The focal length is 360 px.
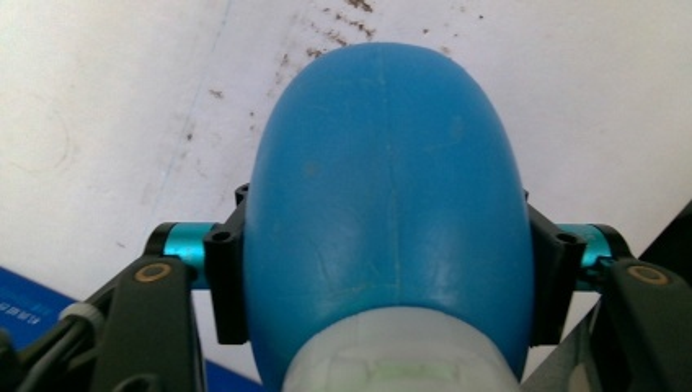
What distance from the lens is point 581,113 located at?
21.0 cm

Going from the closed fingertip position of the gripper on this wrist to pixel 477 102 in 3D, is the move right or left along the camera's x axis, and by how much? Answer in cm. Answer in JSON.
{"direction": "right", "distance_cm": 2.1}

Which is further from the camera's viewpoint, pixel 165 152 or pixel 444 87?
pixel 165 152

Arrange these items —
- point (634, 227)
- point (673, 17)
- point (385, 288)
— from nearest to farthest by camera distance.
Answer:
point (385, 288) < point (673, 17) < point (634, 227)

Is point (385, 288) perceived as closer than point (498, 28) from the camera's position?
Yes

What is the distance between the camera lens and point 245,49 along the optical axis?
201 millimetres

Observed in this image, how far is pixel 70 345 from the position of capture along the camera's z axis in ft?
0.205

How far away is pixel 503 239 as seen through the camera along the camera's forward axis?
0.072 metres

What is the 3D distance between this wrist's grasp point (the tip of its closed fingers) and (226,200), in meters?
0.146

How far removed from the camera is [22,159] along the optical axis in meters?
0.224

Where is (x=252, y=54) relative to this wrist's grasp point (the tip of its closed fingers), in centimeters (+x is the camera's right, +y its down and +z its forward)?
(-6.3, -8.8, 8.8)

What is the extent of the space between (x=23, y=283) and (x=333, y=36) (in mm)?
271

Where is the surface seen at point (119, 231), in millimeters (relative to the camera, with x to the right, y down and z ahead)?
(-153, 24, 238)

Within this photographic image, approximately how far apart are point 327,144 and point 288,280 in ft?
0.095

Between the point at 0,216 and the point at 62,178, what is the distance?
5.5 cm

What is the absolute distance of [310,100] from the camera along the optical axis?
3.21 inches

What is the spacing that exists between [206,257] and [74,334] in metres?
0.026

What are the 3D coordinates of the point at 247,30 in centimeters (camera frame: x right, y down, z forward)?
(-5.6, -9.3, 19.8)

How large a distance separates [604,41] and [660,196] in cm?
10.7

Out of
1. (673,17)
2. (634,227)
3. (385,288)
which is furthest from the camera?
(634,227)

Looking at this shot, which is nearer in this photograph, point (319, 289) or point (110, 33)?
point (319, 289)

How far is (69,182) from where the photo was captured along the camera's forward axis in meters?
0.228

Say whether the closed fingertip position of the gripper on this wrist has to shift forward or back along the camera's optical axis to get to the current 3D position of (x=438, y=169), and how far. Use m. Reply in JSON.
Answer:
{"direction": "back", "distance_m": 0.041}

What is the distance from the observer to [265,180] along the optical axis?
0.259 feet

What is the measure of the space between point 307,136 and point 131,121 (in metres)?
0.187

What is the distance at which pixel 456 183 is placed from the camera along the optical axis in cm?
7.2

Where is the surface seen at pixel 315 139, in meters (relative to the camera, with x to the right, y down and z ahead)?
(-0.007, -0.012, 0.076)
